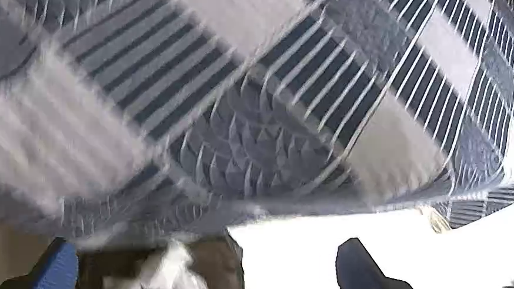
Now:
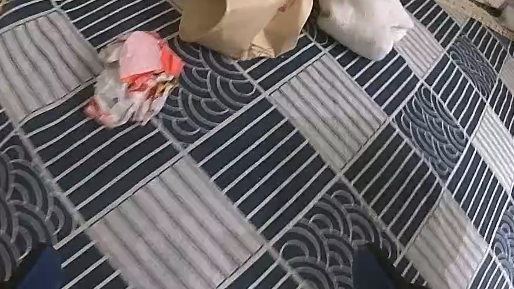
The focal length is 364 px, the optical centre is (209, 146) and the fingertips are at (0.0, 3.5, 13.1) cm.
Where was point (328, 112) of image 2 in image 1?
out of view
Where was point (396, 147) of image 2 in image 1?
out of view
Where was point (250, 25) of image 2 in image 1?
out of view
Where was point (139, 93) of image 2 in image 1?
out of view
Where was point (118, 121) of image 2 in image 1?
out of view
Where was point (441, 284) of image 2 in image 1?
[449, 75]
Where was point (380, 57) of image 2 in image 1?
out of view
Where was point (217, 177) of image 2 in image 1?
out of view
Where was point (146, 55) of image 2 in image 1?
out of view
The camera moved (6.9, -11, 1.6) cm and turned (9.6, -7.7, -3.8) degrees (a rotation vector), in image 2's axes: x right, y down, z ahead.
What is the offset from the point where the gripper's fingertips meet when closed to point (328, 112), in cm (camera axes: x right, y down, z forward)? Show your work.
Same point in image 1: out of view, so can't triangulate
Depth ≈ 25.4 cm
Right of the camera ≈ 8.7 cm
Down from the camera ≈ -2.5 cm
Offset = (right, down, depth) − fingertips = (8.7, -2.5, 25.4) − (0.0, 3.5, 13.1) = (8.7, -6.0, 12.3) cm
If I closed now, would that point be between the fingertips? no
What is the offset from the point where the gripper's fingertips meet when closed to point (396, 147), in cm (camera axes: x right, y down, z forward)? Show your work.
Same point in image 1: out of view, so can't triangulate
Depth ≈ 25.6 cm
Right of the camera ≈ 14.5 cm
Down from the camera ≈ 0.1 cm
Offset = (right, down, depth) − fingertips = (14.5, 0.1, 25.6) − (0.0, 3.5, 13.1) = (14.5, -3.4, 12.5) cm
If I closed now, would that point be between the fingertips? no
